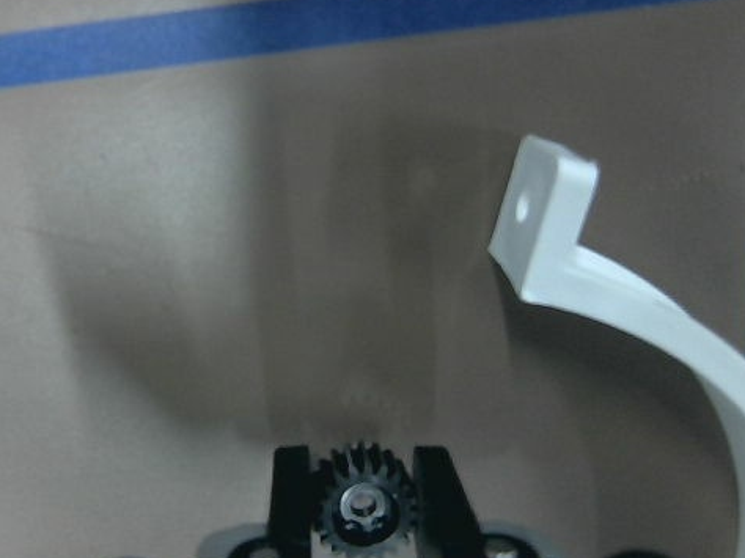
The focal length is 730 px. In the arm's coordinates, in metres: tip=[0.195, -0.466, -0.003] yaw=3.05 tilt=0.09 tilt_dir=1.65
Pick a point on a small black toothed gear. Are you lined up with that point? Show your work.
Small black toothed gear: pixel (368, 511)
Spot straight below the gripper: (361, 492)
Gap right in the image ~ -0.001 m
Gap up in the image ~ 0.006 m (as if seen from straight overhead; perspective puts the point's pixel below the landing spot)
Image right, in the arm's axes = (cos(yaw), sin(yaw)) = (cos(3.05), sin(3.05)) = (-0.996, 0.091)
Image up, in the arm's axes = (-sin(yaw), cos(yaw)) = (-0.091, -0.996)
Move = gap right * image right + gap up * image up = -0.001 * (-0.996, 0.091) + 0.006 * (-0.091, -0.996) = (0.000, -0.006) m
Target = tip + move = (0.195, -0.466) + (0.000, -0.006) = (0.195, -0.472) m
Length of the move = sqrt(0.000**2 + (-0.006)**2) = 0.006 m
Lined up (within 0.02 m)? 0.006 < 0.02, so yes
